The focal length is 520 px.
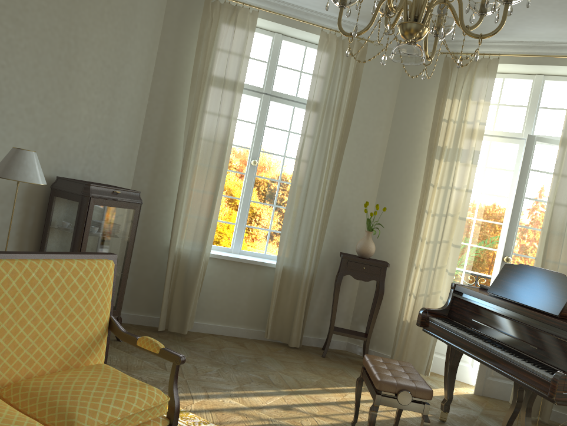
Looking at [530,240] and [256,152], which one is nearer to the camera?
[530,240]

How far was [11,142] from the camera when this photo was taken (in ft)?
13.5

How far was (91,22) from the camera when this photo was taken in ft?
14.9

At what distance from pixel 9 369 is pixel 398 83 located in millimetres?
4990

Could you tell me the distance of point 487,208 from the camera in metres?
5.74

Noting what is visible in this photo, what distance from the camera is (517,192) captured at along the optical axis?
17.4 feet

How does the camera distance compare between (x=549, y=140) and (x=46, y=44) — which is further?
(x=549, y=140)

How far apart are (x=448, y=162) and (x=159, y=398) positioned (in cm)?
407

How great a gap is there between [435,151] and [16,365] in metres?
4.54

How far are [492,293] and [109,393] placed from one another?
9.59ft

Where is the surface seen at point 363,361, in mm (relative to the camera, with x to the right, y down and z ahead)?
(586, 1086, 3826)

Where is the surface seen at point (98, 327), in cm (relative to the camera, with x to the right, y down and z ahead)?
(-96, 59, 268)

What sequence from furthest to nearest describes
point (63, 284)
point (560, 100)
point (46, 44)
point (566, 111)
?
1. point (560, 100)
2. point (566, 111)
3. point (46, 44)
4. point (63, 284)

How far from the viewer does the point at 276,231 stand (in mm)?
6065

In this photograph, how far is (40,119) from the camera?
14.1 ft

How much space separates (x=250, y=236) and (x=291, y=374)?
176 cm

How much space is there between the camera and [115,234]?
4.50 m

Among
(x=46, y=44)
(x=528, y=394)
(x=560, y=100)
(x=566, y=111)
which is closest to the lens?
(x=528, y=394)

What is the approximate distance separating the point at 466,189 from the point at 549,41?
1637 millimetres

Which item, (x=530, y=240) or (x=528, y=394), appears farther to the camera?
(x=530, y=240)

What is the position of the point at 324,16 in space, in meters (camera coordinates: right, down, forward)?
(0.44, -2.11, 5.61)

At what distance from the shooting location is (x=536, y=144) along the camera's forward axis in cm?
531

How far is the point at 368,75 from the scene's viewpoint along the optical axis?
5893 millimetres
